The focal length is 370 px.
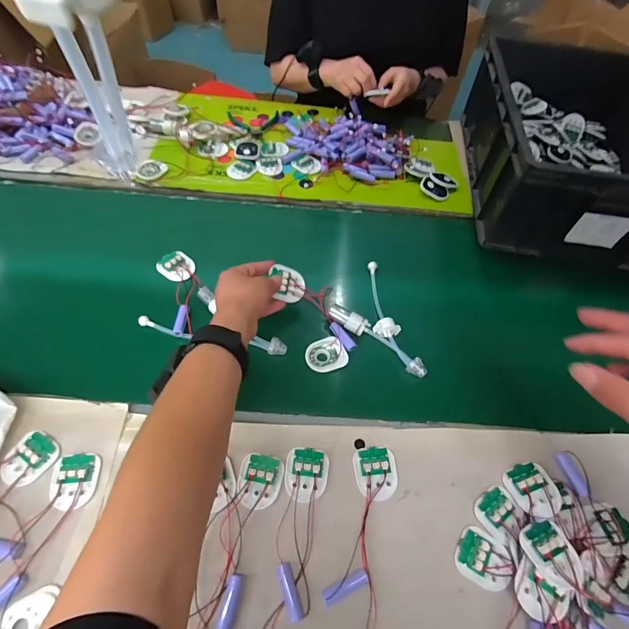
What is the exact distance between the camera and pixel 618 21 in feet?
4.97

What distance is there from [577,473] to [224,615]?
1.375ft

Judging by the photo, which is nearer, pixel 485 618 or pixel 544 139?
pixel 485 618

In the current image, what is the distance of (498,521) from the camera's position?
0.41 m

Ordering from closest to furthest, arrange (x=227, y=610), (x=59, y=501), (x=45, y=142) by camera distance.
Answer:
(x=227, y=610), (x=59, y=501), (x=45, y=142)

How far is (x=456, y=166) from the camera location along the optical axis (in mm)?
808

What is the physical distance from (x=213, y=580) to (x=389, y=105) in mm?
875

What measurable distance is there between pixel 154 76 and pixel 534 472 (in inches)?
96.92

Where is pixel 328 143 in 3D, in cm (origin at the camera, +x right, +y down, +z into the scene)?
(2.9, -36.2, 78.9)

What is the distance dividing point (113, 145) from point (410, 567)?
1.502 feet

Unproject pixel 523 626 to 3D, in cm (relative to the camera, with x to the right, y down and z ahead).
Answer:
(20.8, 31.0, 37.1)

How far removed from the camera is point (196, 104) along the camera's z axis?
2.760 ft

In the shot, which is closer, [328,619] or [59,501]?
[328,619]

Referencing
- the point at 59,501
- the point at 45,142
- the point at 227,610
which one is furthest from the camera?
the point at 45,142

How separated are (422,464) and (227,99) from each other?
35.13 inches

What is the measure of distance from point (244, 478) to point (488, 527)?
0.28 meters

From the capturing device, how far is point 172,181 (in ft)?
2.34

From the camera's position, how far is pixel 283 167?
2.472ft

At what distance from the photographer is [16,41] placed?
3.679ft

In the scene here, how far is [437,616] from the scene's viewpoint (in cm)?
37.8

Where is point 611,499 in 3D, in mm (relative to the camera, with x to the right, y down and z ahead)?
(344, 214, 432)

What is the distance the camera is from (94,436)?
0.45 metres
